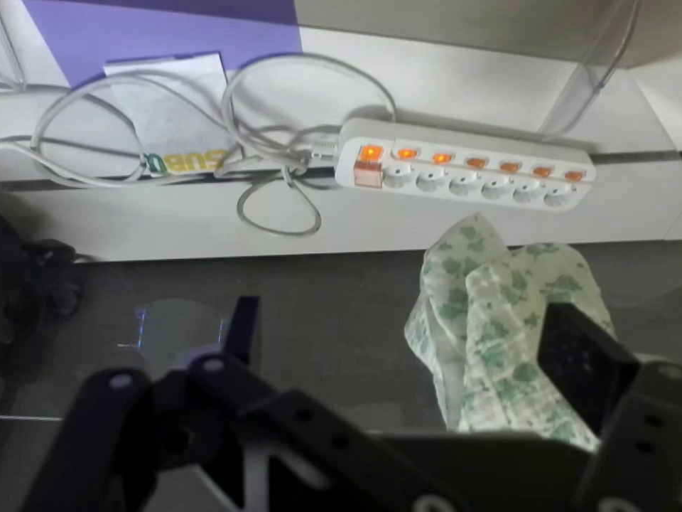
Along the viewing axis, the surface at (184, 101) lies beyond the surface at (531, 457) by 470 millimeters.
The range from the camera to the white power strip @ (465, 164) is 623 millimeters.
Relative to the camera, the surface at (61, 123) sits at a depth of 589 millimeters.
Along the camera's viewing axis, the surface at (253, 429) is 91 millimeters out.
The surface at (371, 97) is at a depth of 590 millimeters.
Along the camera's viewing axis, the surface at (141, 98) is 565 millimeters out.
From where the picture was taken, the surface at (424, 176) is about 636 millimeters away.
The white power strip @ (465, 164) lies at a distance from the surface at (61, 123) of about 475 millimeters.
